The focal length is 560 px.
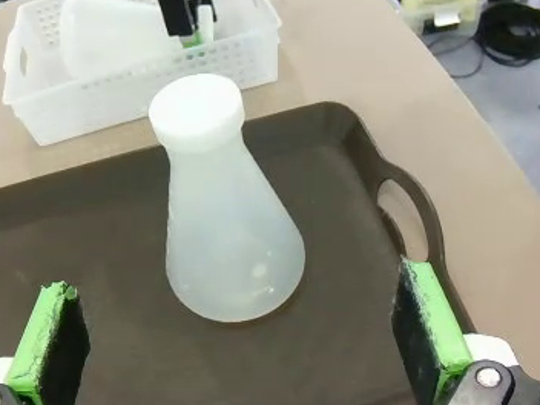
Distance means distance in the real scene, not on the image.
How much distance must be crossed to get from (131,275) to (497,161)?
0.332 meters

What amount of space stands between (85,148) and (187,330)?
242 millimetres

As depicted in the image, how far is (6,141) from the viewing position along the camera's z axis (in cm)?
56.7

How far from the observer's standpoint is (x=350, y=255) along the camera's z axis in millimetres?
428

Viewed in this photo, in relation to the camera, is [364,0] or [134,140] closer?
[134,140]

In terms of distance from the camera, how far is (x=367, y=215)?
449 millimetres

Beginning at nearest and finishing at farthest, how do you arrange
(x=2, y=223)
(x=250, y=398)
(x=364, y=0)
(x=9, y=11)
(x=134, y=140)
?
(x=250, y=398) → (x=2, y=223) → (x=134, y=140) → (x=364, y=0) → (x=9, y=11)

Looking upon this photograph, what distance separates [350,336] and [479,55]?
181.7 centimetres

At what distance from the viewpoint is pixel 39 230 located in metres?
0.477

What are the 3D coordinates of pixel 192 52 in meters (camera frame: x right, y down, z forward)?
(-0.072, -0.141, 0.509)

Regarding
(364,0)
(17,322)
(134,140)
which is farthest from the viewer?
(364,0)

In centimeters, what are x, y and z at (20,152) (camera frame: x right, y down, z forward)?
(-26.5, -5.1, 55.2)

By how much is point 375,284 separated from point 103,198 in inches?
9.92

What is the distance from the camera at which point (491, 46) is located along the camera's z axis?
190.3cm

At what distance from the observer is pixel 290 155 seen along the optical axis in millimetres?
501

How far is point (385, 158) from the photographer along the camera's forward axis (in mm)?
492

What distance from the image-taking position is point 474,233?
430 millimetres

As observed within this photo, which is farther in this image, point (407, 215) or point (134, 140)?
point (134, 140)

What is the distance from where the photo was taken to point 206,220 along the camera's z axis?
33.1 cm

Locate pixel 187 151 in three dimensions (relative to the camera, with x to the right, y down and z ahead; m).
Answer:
(-0.043, -0.027, 0.289)

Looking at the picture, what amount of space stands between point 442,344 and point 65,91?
18.78 inches

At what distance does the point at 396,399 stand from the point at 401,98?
0.304 metres
